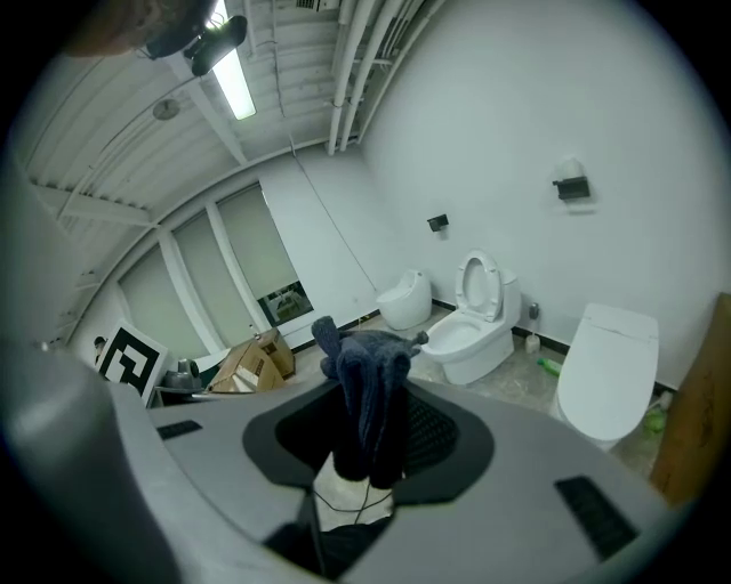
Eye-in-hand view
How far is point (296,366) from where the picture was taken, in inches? 80.1 in
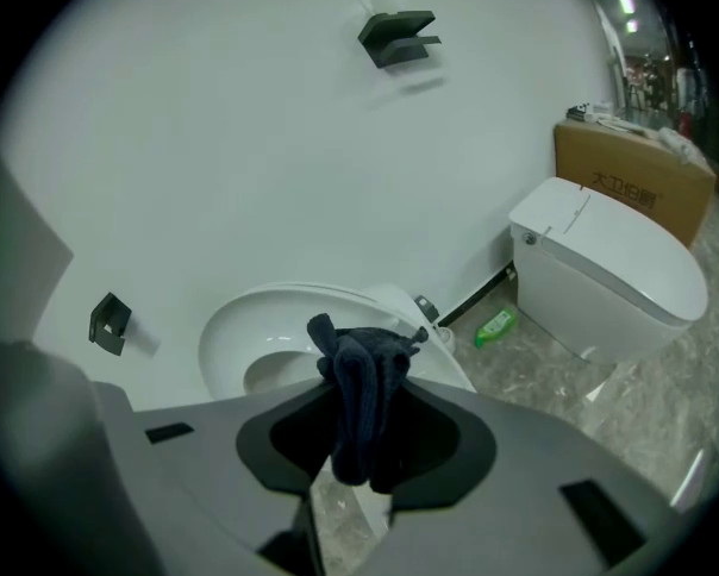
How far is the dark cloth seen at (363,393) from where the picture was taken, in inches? 3.5 in
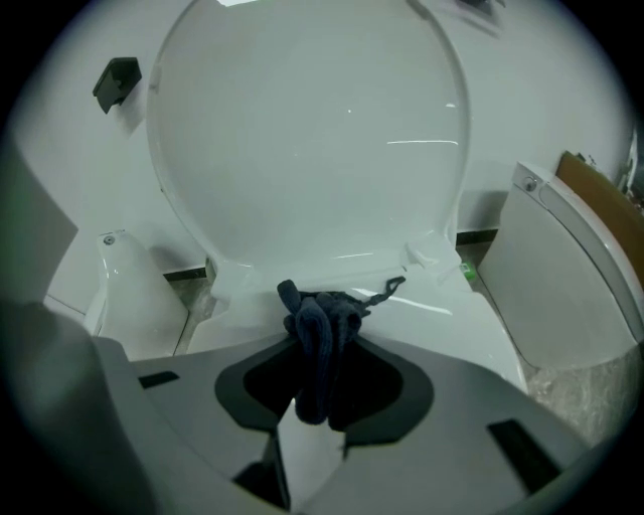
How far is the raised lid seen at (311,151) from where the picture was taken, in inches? 4.8 in
